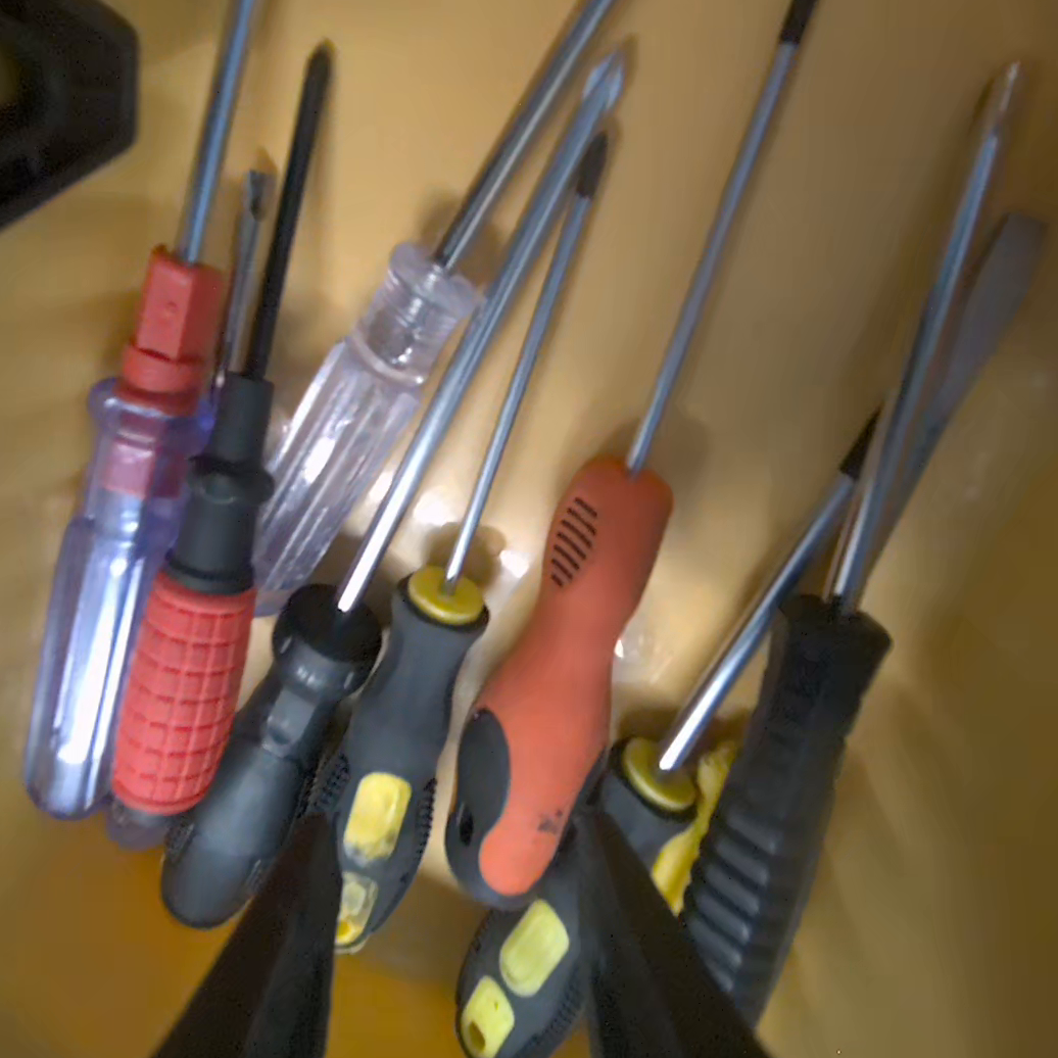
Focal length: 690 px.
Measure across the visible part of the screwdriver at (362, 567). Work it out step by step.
Actual size: about 16.9 cm
Opposite edges: (184, 923), (623, 50)
Size in the image = sqrt((623 - 184)^2 + (923 - 50)^2) = 977 px
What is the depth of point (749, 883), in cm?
11.4
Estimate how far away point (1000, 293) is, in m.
0.097
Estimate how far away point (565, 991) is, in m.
0.131
